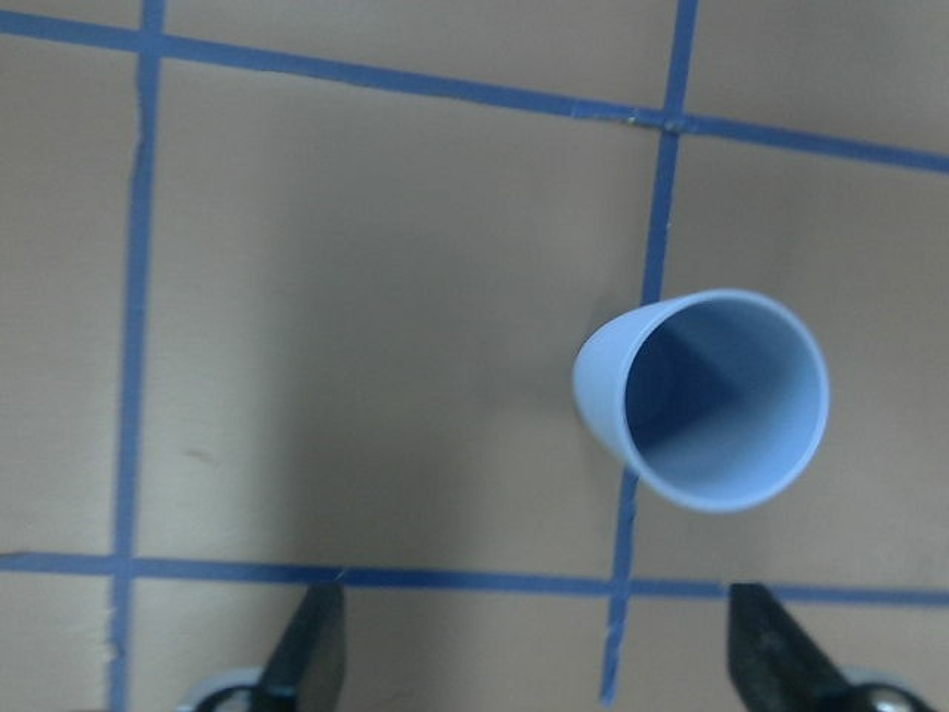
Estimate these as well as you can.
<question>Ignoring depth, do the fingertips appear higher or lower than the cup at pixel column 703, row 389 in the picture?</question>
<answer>lower</answer>
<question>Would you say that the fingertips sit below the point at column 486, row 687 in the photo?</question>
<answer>no</answer>
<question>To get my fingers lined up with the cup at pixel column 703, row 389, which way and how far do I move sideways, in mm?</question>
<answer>93 right</answer>
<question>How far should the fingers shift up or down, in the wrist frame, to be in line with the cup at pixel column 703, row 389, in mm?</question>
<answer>24 up</answer>
